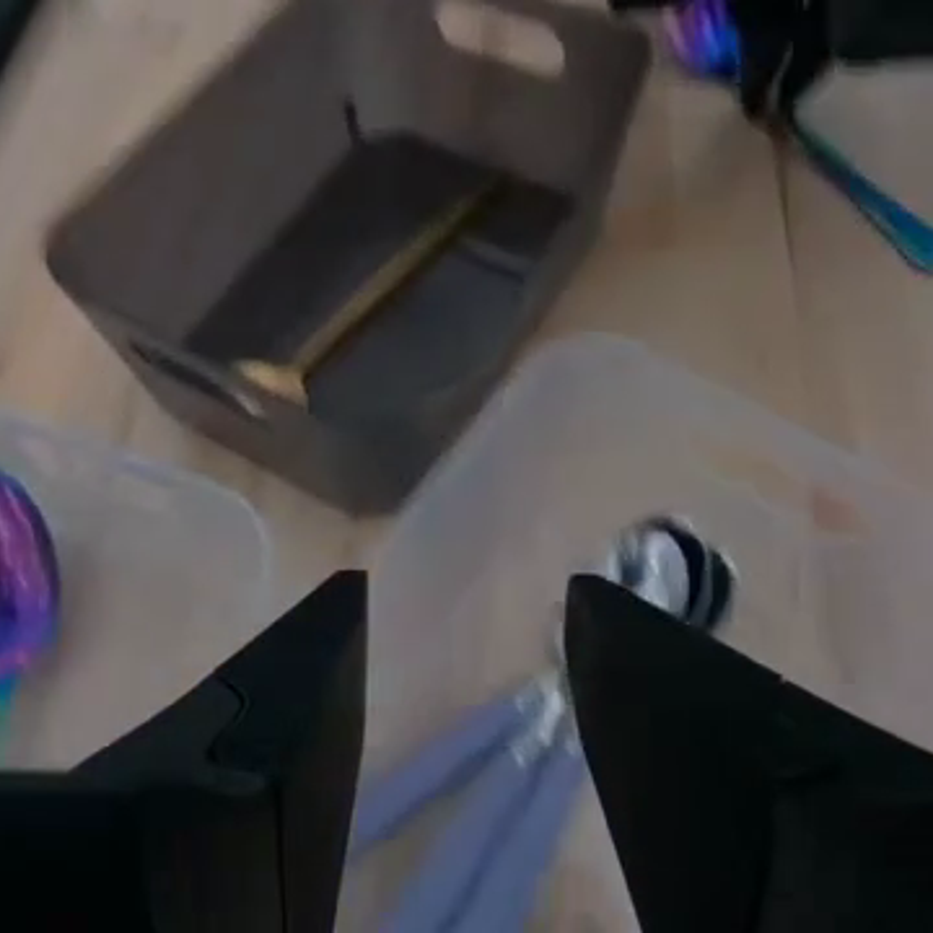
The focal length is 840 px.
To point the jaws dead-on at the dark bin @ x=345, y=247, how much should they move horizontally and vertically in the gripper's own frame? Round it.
To center the dark bin @ x=345, y=247 on the tool axis, the gripper moves 1in to the left and 1in up.
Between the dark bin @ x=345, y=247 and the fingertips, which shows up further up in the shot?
In the shot, the dark bin @ x=345, y=247 appears further up.
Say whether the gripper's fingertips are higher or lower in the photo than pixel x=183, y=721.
In the photo, the gripper's fingertips appear higher than pixel x=183, y=721.
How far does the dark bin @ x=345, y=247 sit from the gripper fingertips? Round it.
Measured at the fingertips, my distance to the dark bin @ x=345, y=247 is 11in.
